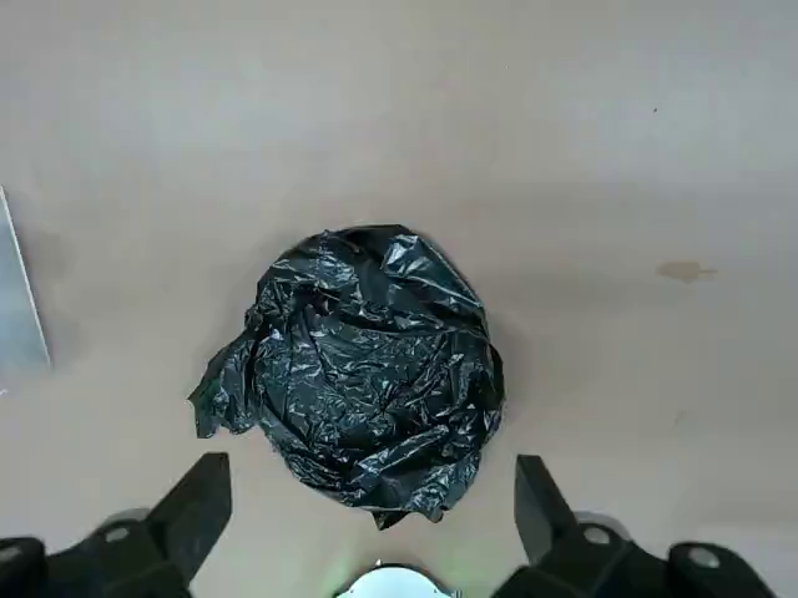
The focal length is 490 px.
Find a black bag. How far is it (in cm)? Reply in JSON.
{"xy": [364, 364], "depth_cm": 62.0}
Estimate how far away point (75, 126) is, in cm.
54.1
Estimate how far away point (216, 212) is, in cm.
56.8
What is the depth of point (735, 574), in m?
0.085
